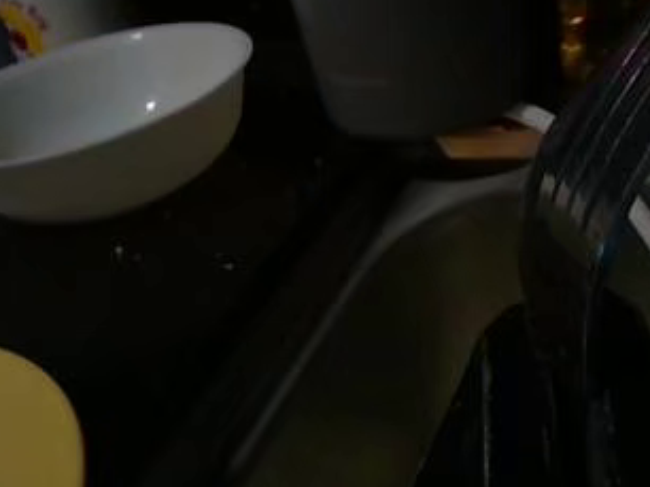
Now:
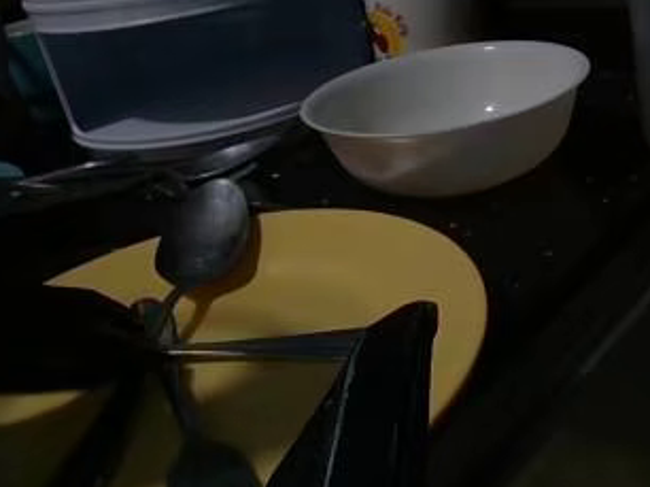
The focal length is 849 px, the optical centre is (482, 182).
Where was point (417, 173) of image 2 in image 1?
[71, 196]
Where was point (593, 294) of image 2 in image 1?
[284, 303]
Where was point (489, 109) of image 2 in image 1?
[150, 106]
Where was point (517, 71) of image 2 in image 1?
[177, 58]
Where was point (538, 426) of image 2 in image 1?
[237, 467]
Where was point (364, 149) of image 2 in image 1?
out of view
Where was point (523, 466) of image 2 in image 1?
out of view
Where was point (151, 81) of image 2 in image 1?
out of view
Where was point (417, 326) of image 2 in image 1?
on the gripper
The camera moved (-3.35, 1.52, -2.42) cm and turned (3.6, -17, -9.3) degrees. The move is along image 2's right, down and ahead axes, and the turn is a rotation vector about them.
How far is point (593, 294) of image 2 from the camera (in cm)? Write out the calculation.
Same point in image 1: (284, 303)
Lens distortion: small
With the camera's turn undone = (284, 303) rotated by (-3.6, 17, 9.3) degrees = (517, 341)
Shift in x = 517 - 593 = -76 px
Pixels from centre = 517 - 482 = 35 px
Depth = (focal length * move right - pixels from centre * move ahead) / shift = (849 * (-3.35) - 35 * (-2.42)) / (-76) = (-2844.15 - (-84.7)) / (-76) = -2759.45 / (-76) = 36.3 cm
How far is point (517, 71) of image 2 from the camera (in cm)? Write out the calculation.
Same point in image 1: (177, 58)
Lens distortion: small
With the camera's turn undone = (177, 58) rotated by (-3.6, 17, 9.3) degrees = (459, 93)
Shift in x = 459 - 517 = -58 px
Pixels from centre = 459 - 482 = -23 px
Depth = (focal length * move right - pixels from centre * move ahead) / shift = (849 * (-3.35) - (-23) * (-2.42)) / (-58) = (-2844.15 - 55.66) / (-58) = -2899.81 / (-58) = 50.0 cm
